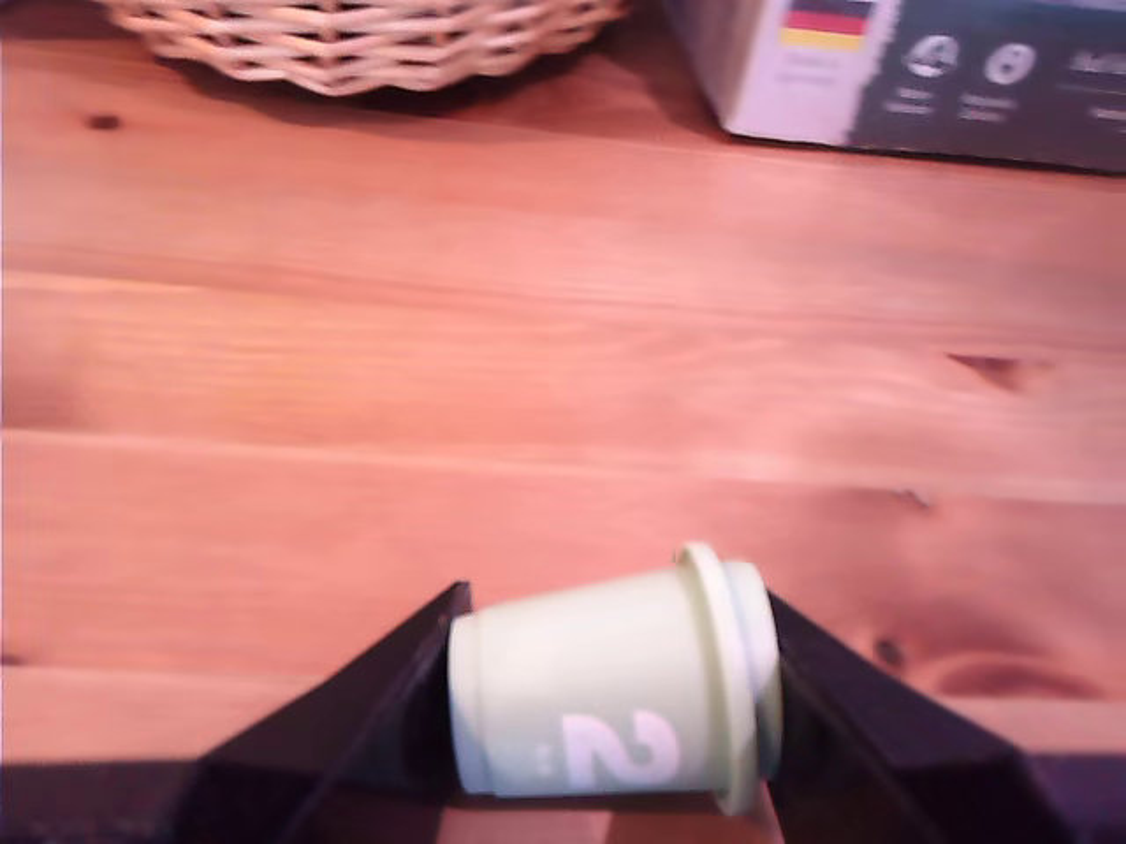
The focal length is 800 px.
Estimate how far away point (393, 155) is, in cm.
23.9
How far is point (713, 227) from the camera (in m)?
0.233
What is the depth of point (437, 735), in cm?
10.9
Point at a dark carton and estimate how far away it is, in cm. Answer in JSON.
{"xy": [933, 80], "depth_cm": 25.4}
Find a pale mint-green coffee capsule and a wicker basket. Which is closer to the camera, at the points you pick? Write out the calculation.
Pale mint-green coffee capsule: pixel (607, 688), depth ≈ 10.2 cm
Wicker basket: pixel (352, 36), depth ≈ 22.5 cm
Comparison: 10.2 < 22.5
Closer to the camera: pale mint-green coffee capsule
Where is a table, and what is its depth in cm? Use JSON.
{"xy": [528, 352], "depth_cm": 18.8}
